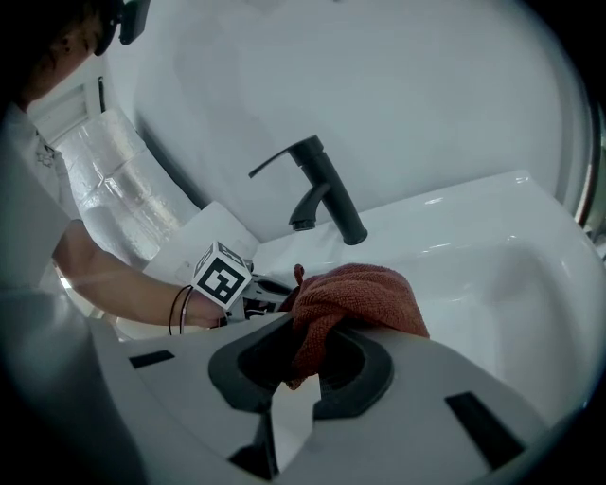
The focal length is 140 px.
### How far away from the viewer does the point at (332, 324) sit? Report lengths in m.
roughly 0.078 meters

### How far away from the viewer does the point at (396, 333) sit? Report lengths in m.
roughly 0.062 meters

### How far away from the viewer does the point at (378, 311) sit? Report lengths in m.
roughly 0.072 meters

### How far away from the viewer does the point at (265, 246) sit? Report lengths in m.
roughly 0.470 meters

